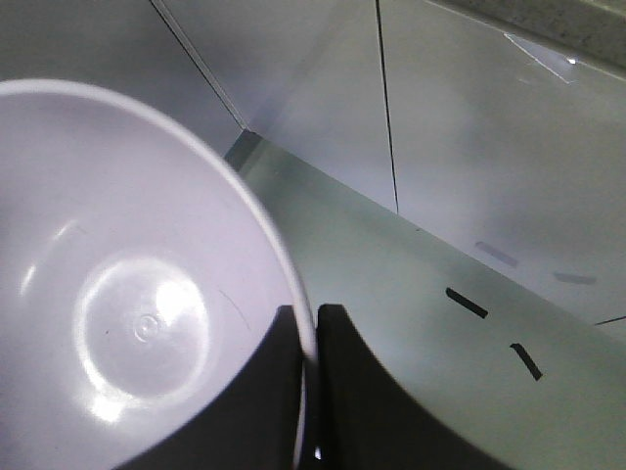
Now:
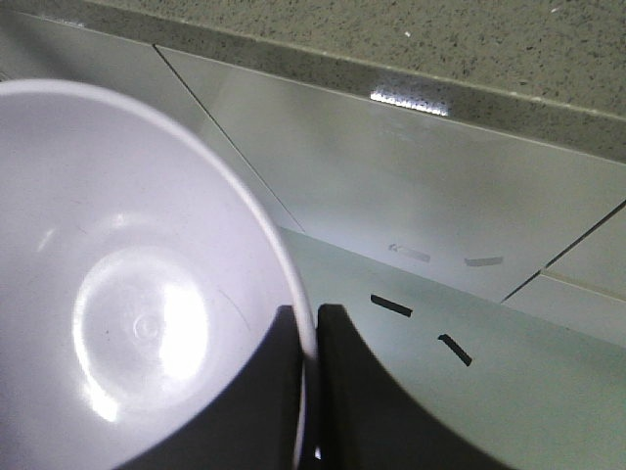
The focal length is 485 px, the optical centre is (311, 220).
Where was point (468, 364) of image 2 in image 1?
[536, 379]
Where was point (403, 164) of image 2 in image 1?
[603, 158]
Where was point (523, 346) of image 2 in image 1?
[601, 373]
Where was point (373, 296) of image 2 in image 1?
[448, 289]
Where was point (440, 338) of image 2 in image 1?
[512, 346]
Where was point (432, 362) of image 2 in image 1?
[500, 369]
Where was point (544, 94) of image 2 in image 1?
out of view
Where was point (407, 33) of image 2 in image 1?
out of view
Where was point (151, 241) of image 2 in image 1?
moved
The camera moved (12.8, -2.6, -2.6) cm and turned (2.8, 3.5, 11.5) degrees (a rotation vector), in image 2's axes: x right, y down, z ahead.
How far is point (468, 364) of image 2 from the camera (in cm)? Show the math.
Same point in image 1: (536, 379)
Lens distortion: small
Without the rotation = (536, 379) rotated by (-2.8, -3.5, -11.5) degrees = (533, 356)
Parallax in x = 533 - 468 = 65 px
Pixels from centre = 533 - 311 = 222 px
Depth = (focal length × move right - pixels from centre × move ahead) / parallax = (485 × 12.8 - 222 × (-2.6)) / 65 = (6208 - (-577.2)) / 65 = 6785.2 / 65 = 104.4 cm
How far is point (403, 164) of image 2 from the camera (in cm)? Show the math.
Same point in image 1: (603, 158)
Lens distortion: small
Without the rotation = (603, 158) rotated by (-2.8, -3.5, -11.5) degrees = (547, 132)
Parallax in x = 547 - 403 = 144 px
Pixels from centre = 547 - 311 = 236 px
Depth = (focal length × move right - pixels from centre × move ahead) / parallax = (485 × 12.8 - 236 × (-2.6)) / 144 = (6208 - (-613.6)) / 144 = 6821.6 / 144 = 47.4 cm
